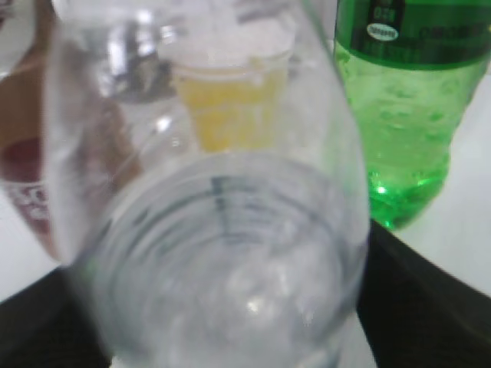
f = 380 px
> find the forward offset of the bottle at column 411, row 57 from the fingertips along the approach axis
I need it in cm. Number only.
2.6
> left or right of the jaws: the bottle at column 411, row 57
right
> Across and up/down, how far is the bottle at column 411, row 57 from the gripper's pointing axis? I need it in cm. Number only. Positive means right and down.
5.5, -5.6
